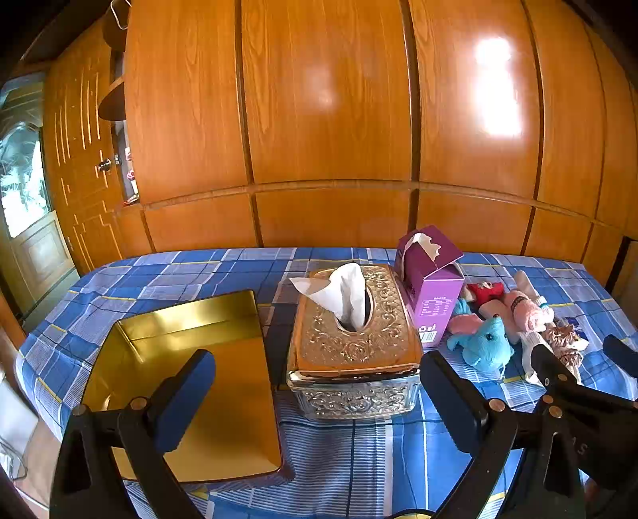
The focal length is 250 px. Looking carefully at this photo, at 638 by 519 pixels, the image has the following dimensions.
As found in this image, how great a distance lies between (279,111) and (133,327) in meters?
0.522

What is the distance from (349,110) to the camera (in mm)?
429

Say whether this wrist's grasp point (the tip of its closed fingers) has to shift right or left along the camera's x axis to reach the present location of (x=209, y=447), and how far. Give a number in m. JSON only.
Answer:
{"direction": "left", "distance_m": 0.119}

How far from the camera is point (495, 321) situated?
25.1cm

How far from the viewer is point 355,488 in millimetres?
166

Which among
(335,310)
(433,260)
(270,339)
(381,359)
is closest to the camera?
(381,359)

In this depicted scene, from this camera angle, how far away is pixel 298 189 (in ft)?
1.777

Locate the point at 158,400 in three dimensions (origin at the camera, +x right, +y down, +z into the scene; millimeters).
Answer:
(-56, 43, 66)

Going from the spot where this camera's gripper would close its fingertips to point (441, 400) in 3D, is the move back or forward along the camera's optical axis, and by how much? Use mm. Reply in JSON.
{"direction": "back", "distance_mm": 50}

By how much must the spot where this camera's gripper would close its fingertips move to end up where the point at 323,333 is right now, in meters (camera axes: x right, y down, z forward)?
(0.006, 0.014, 0.087)

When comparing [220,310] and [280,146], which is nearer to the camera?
[220,310]

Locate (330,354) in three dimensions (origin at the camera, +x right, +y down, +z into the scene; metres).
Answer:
(0.011, 0.063, 0.198)

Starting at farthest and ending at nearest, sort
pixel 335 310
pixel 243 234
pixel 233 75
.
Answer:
pixel 243 234, pixel 233 75, pixel 335 310

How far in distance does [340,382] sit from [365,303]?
0.288 ft

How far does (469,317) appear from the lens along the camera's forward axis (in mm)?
315

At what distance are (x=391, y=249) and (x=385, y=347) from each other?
41.4 centimetres

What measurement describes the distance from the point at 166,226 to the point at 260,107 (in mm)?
433

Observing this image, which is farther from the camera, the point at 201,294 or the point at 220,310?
the point at 201,294

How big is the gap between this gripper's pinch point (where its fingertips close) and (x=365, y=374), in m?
0.076

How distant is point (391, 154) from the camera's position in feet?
1.553

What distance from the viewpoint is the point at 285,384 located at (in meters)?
0.281

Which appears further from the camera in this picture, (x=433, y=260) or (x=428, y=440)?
(x=433, y=260)

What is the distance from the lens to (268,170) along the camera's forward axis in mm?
522

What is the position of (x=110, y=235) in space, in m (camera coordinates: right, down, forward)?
(-1.250, -0.262, 1.076)

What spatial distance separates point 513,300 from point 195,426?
51.9cm

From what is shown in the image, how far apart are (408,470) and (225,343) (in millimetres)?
300

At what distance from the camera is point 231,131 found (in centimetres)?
47.1
